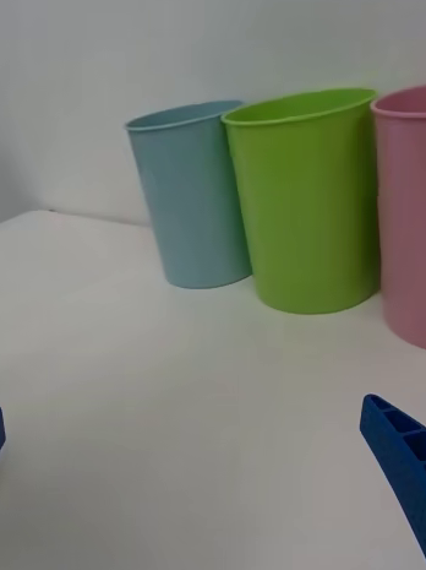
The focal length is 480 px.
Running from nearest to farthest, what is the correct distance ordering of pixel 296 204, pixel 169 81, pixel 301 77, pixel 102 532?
pixel 102 532 < pixel 296 204 < pixel 301 77 < pixel 169 81

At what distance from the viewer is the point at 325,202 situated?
49.7cm

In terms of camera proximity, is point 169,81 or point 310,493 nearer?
point 310,493

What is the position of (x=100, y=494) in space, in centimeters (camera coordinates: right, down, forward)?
(-8.9, 16.6, 37.8)

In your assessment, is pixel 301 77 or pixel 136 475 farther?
pixel 301 77

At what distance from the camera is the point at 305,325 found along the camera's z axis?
21.54 inches

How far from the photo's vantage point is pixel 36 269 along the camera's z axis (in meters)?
0.833

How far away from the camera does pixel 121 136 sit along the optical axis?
2.809 feet

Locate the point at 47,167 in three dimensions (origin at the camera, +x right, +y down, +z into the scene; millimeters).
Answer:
(-375, -266, 1062)

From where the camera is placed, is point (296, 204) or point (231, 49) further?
point (231, 49)

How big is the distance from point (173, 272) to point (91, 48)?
1.412 feet

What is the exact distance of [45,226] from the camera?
1056 mm

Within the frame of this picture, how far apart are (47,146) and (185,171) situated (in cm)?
57.2

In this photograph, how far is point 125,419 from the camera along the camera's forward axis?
45.2 cm

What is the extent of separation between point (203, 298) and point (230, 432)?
24.6 centimetres

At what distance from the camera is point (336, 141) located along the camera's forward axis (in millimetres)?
466

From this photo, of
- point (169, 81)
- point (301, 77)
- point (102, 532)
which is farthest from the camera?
point (169, 81)

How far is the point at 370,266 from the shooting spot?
21.91 inches

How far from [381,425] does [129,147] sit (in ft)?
2.628

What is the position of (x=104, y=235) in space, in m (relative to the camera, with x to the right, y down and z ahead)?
(-0.212, -0.096, 0.928)

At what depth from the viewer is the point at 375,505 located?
33.7 cm

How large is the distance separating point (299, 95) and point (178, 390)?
1.244 ft

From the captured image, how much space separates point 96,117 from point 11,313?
15.97 inches
